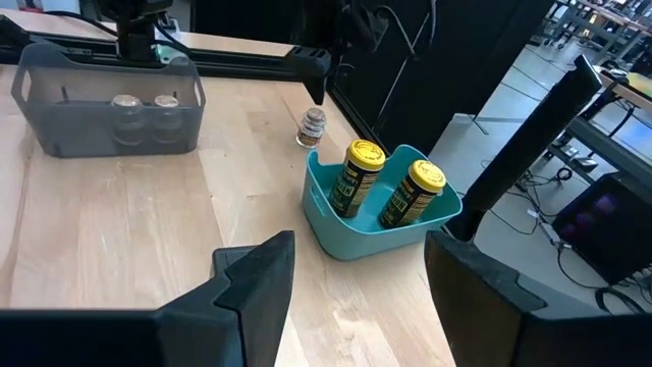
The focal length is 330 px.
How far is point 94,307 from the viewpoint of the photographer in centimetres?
29.9

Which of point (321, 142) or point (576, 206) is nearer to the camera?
point (321, 142)

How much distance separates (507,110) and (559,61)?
2.119 m

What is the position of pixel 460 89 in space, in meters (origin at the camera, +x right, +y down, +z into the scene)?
(0.762, -0.549, 1.872)

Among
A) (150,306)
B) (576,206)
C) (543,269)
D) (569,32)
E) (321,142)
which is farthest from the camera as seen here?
(569,32)

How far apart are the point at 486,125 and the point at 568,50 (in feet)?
8.903

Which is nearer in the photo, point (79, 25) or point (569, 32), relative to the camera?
point (79, 25)

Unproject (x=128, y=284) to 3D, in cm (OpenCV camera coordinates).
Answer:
(-19.5, 9.8, 32.2)

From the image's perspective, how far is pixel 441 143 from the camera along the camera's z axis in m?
2.612

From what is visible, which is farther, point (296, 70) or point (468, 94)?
point (468, 94)

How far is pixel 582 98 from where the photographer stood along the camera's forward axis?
48.09 inches

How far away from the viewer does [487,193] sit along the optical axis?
157.5 centimetres

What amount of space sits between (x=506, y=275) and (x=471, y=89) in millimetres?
2111

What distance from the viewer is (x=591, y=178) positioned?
2422mm

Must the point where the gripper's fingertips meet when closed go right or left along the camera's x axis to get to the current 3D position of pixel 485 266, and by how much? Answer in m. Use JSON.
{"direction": "right", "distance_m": 0.026}

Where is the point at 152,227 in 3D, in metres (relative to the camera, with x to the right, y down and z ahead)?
(-0.199, 0.048, 0.372)

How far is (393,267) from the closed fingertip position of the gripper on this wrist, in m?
0.351

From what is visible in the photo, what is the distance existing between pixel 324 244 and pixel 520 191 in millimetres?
2490

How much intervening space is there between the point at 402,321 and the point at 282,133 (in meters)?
0.356

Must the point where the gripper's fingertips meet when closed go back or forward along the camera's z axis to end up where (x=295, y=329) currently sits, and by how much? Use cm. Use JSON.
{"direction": "forward", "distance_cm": 23.2}

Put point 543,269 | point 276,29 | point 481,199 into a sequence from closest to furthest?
point 276,29, point 481,199, point 543,269

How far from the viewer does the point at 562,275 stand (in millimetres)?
1888

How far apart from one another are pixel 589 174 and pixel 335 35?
2.841 m

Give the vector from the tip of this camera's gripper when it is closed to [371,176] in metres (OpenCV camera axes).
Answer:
(0.045, -0.029, 0.305)

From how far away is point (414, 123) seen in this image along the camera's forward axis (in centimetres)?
196.9

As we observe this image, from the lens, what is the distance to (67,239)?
33.5 centimetres

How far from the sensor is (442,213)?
0.470m
